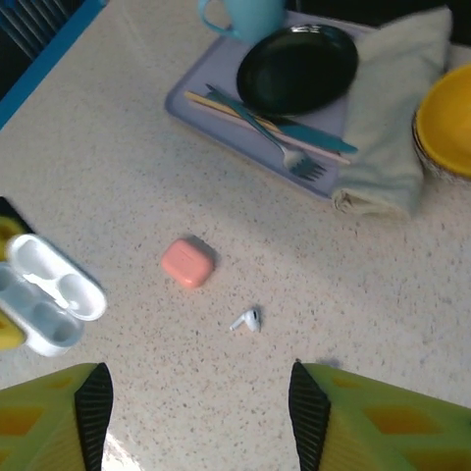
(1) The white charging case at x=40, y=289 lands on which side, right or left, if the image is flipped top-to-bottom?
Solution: Left.
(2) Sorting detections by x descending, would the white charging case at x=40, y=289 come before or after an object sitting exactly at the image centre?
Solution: After.
